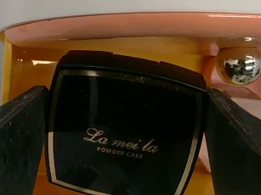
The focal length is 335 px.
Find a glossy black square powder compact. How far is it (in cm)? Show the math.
Position in the image: (125, 140)
Endpoints: (49, 122), (198, 148)
Size in pixels = √((198 - 49)² + (148 - 122)²) = 151 px
Actual size ≈ 6.2 cm
Depth = focal length × actual size / size in pixels = 335 × 6.2 / 151 = 13.8 cm
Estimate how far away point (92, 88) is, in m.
0.133
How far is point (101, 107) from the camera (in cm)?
13.4
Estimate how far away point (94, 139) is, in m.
0.137
